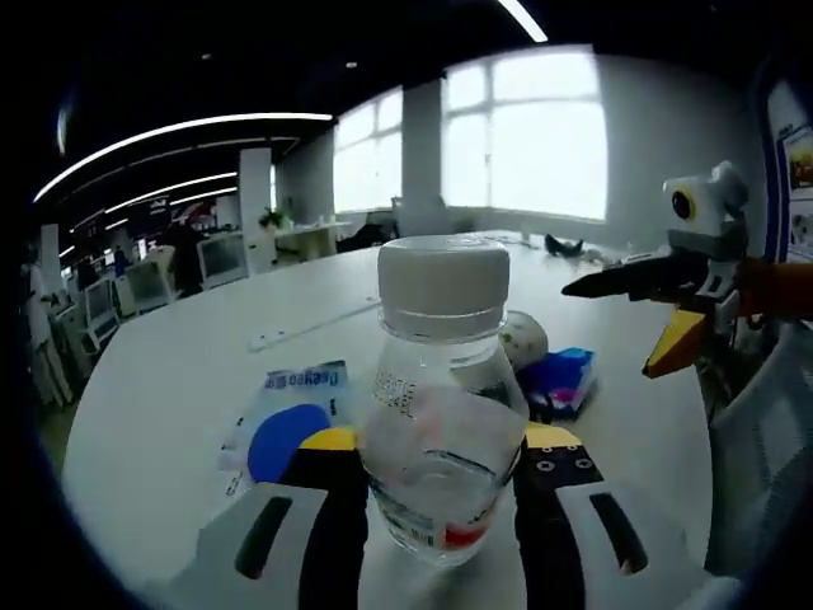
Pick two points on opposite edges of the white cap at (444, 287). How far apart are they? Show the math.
True span: about 3.2 cm
Edge pixels: (379, 287), (507, 287)
Span in pixels = 507 - 379 = 128 px
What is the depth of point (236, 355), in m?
0.333
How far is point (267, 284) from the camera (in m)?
0.693
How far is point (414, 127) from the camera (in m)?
2.759
